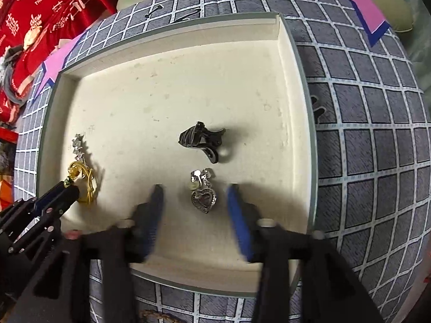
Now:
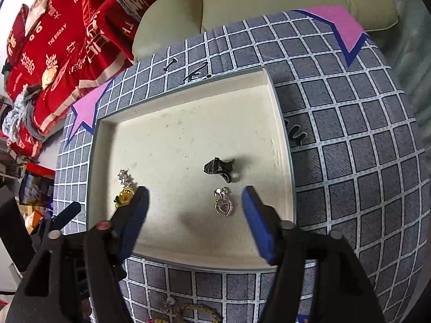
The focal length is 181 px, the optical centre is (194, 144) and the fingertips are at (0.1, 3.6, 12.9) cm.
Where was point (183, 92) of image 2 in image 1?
[162, 34]
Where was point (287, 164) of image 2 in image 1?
[305, 142]
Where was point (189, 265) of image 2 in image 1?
[153, 276]
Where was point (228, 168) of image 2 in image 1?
[215, 141]
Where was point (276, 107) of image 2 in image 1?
[294, 63]
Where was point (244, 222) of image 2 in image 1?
[231, 222]
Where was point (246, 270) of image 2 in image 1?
[226, 293]
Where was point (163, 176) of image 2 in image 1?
[123, 145]
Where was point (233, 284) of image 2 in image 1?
[209, 298]
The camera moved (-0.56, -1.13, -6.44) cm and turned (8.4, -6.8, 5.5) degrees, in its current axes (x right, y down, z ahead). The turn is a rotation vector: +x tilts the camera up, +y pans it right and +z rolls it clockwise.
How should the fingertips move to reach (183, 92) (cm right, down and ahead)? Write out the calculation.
Same point in image 1: (162, 34)
Lens distortion: too large to triangulate
Depth by eye ≈ 22.9 cm
Right of the camera ≈ -1.5 cm
Down from the camera ≈ -6.9 cm
From the fingertips = (right, down, depth) - fingertips = (-1.5, -6.9, 22.9) - (0.1, 3.6, 12.9) = (-1.6, -10.5, 10.0) cm
Would the fingertips close on that exact spot? no
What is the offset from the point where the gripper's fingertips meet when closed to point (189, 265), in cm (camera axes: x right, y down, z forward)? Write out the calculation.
Same point in image 1: (153, 276)
Lens distortion: too large to triangulate
Depth by eye ≈ 15.3 cm
Right of the camera ≈ -0.6 cm
Down from the camera ≈ 12.2 cm
From the fingertips = (right, down, depth) - fingertips = (-0.6, 12.2, 15.3) - (0.1, 3.6, 12.9) = (-0.7, 8.6, 2.4) cm
Would the fingertips close on that exact spot? no
